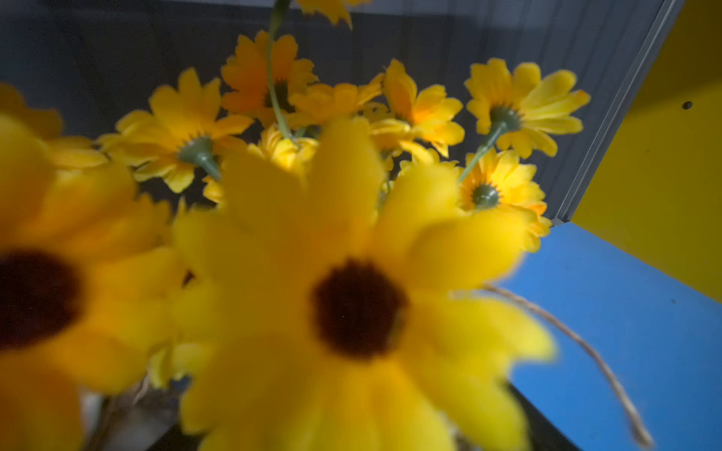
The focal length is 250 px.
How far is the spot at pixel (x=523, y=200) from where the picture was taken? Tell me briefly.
The depth of the spot at pixel (x=523, y=200) is 145mm.
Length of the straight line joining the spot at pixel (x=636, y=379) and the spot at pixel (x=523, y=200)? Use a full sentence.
Measured in 3D, the distance from the spot at pixel (x=636, y=379) to the spot at pixel (x=523, y=200) is 132mm.
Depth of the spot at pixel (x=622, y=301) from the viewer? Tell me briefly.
The spot at pixel (x=622, y=301) is at a depth of 206mm.
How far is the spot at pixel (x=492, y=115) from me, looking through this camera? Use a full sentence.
The distance between the lens and the spot at pixel (x=492, y=115) is 129mm.
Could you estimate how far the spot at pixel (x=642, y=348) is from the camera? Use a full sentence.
The distance between the lens and the spot at pixel (x=642, y=348) is 175mm.
